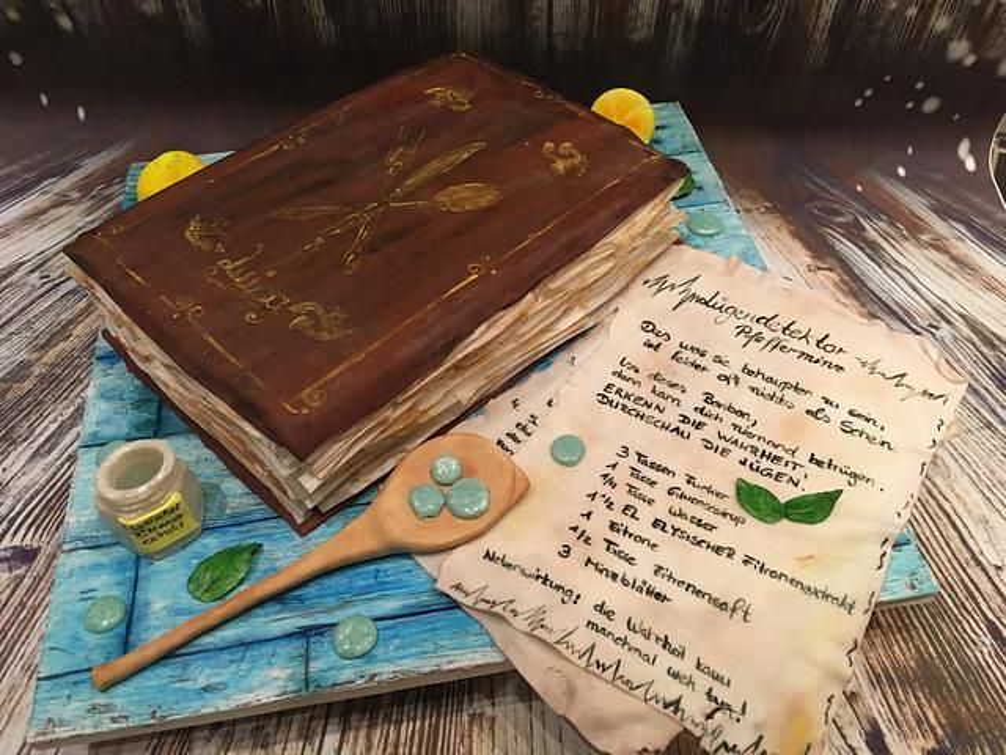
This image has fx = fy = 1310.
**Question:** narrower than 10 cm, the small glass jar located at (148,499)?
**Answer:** Yes.

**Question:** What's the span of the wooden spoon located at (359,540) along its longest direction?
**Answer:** At its longest, the wooden spoon located at (359,540) measures roughly 25.1 cm.

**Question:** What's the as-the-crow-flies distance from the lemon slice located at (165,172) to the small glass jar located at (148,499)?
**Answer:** Straight-line distance, the lemon slice located at (165,172) to the small glass jar located at (148,499): 28.0 cm.

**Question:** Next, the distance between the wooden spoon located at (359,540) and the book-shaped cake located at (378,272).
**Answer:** From the wooden spoon located at (359,540) to the book-shaped cake located at (378,272) it is 15.0 cm.

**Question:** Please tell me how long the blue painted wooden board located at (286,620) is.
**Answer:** The longest side of the blue painted wooden board located at (286,620) is approximately 42.9 cm.

